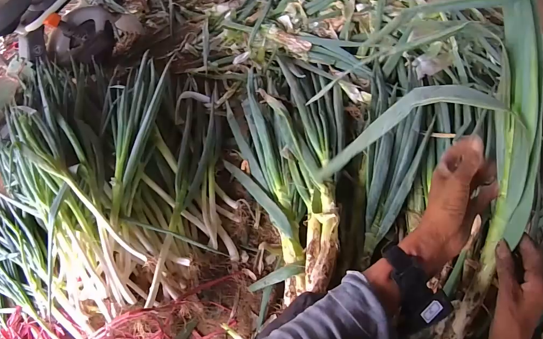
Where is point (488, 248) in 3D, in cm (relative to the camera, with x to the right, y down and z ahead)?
(27.7, 8.0, 33.9)

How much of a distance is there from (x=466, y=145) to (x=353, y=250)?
0.50 meters

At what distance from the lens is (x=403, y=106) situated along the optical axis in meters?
0.38

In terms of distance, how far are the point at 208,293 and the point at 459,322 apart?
0.65 m

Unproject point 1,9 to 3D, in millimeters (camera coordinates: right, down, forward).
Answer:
(-905, -649, 807)

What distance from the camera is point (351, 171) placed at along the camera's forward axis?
949 mm

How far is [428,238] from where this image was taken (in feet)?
1.12

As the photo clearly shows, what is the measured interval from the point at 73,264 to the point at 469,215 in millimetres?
865

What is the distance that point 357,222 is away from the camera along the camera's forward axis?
855 millimetres

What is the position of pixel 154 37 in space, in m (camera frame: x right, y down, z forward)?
(-0.551, -0.693, 1.534)

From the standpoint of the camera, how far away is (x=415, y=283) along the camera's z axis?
328mm

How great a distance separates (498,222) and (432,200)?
0.10 meters

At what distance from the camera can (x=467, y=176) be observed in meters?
0.35

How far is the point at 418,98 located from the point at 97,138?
2.723 ft

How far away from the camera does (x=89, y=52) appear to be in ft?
4.02

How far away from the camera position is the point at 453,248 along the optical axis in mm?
342

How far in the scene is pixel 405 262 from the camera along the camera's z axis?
1.087ft
